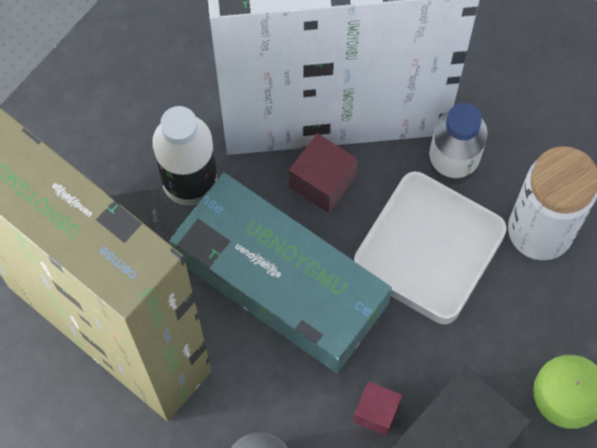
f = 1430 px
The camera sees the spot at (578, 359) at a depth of one hundred twenty-one centimetres.
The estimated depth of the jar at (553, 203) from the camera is one hundred sixteen centimetres.
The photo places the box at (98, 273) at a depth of ninety-five centimetres.
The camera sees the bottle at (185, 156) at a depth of one hundred twenty-one centimetres.
